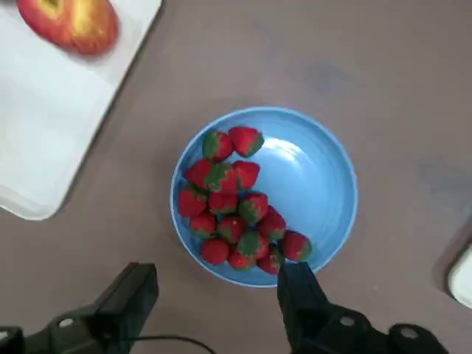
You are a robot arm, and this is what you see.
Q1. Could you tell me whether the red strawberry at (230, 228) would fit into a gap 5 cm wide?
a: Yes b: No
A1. a

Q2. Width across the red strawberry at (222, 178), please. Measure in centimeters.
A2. 2.9 cm

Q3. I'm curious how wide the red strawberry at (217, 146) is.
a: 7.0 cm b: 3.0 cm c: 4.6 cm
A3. b

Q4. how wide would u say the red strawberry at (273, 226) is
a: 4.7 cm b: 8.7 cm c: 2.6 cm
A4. c

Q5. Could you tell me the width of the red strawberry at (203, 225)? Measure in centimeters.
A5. 2.8 cm

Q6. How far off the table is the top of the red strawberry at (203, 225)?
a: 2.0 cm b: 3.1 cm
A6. b

